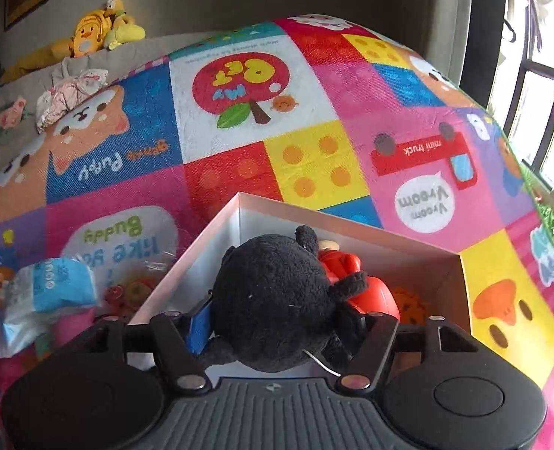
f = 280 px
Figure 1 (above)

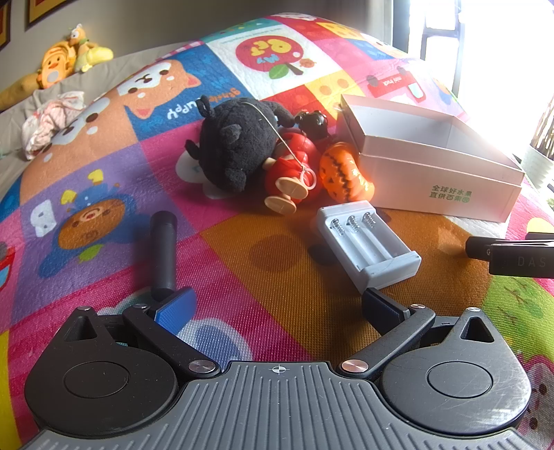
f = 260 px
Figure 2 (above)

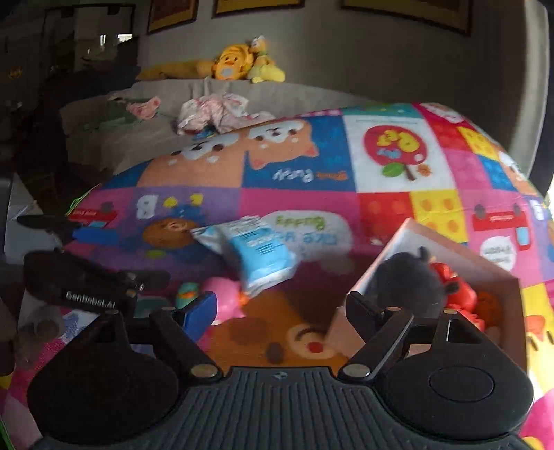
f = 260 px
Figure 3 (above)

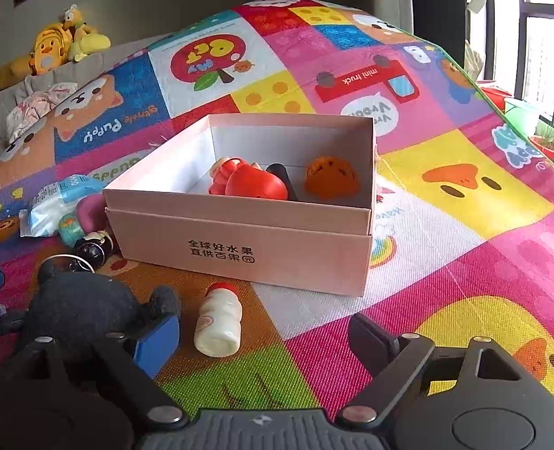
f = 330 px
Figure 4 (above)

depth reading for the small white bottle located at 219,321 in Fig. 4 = 17.8 cm
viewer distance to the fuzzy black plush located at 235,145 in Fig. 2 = 20.9 cm
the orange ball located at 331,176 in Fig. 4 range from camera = 32.6 cm
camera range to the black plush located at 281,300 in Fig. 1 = 11.8 cm
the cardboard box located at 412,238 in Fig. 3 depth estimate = 32.5 cm
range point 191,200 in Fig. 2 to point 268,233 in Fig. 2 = 9.0 cm
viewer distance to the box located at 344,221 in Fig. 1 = 21.6 cm
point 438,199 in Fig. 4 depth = 31.8 cm
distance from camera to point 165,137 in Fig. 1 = 31.8 cm
